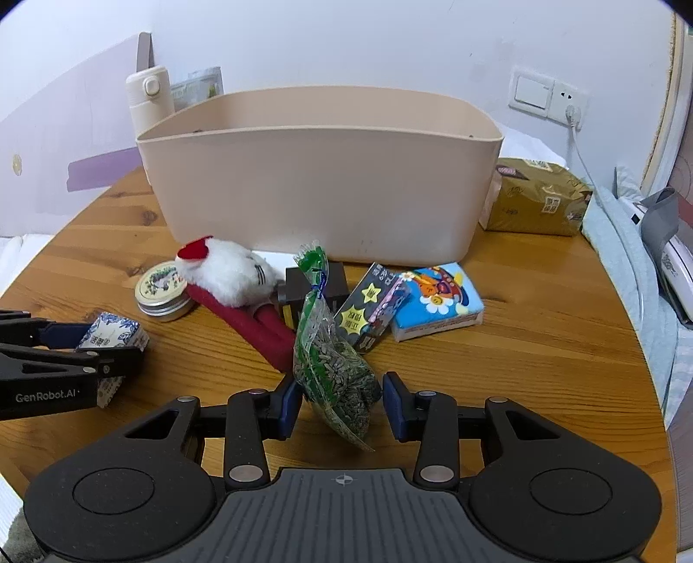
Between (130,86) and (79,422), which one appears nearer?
(79,422)

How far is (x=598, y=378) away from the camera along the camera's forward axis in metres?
0.184

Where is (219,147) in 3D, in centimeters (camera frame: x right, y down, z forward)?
(-8.3, -10.4, 18.5)

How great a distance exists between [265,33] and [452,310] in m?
0.644

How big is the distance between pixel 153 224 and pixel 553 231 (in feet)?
1.512

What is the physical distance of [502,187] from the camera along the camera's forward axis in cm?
26.8

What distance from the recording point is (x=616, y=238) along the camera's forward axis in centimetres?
30.9

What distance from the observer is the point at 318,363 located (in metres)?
0.120

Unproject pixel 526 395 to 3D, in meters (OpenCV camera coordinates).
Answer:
(0.119, 0.059, 0.181)

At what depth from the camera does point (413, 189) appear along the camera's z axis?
0.197 metres

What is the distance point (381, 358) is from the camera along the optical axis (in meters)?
0.203

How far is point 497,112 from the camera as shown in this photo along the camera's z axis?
503 millimetres

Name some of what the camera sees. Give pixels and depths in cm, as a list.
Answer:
- bin (320, 190): 20.5 cm

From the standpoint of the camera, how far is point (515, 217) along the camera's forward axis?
292 millimetres

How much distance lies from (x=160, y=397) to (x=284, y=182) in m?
0.164

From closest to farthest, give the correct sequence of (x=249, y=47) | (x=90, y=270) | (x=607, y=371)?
(x=607, y=371) → (x=90, y=270) → (x=249, y=47)

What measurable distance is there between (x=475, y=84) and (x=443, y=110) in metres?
0.296

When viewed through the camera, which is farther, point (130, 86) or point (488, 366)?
point (130, 86)
